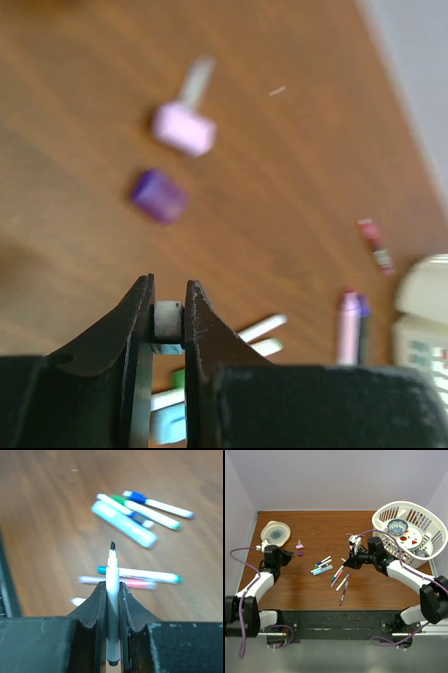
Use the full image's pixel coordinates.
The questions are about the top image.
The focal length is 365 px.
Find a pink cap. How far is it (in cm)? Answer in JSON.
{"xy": [183, 128], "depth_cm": 23.8}
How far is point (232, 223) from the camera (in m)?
0.30
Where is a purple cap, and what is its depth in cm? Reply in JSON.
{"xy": [159, 195], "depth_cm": 23.1}
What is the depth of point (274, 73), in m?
0.32
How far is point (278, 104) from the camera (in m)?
0.33
